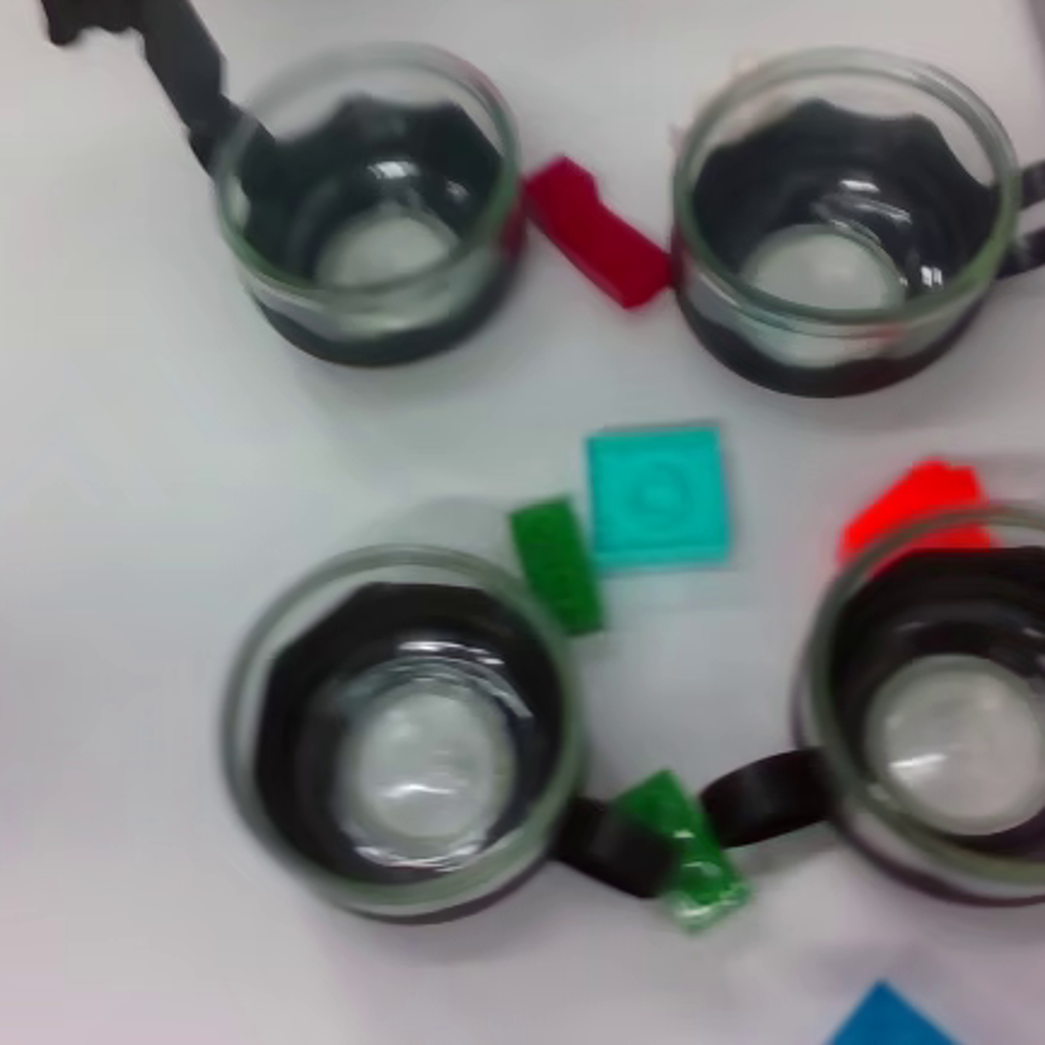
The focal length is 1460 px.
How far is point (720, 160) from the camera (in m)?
0.37
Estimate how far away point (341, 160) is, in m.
0.39
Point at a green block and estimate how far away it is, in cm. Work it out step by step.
Location: (546, 532)
Edge pixels: (538, 505), (577, 632)
Span in pixels = √((577 − 538)² + (632 − 505)²) = 133 px
Physical span ≈ 3.3 cm
Depth = focal length × physical span ÷ span in pixels = 1460 × 3.3 ÷ 133 = 36.2 cm
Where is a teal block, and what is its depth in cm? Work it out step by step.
Location: (657, 479)
Edge pixels: (656, 427), (663, 564)
Span in pixels = √((663 − 656)² + (564 − 427)²) = 137 px
Physical span ≈ 3.6 cm
Depth = focal length × physical span ÷ span in pixels = 1460 × 3.6 ÷ 137 = 38.4 cm
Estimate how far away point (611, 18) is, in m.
0.43
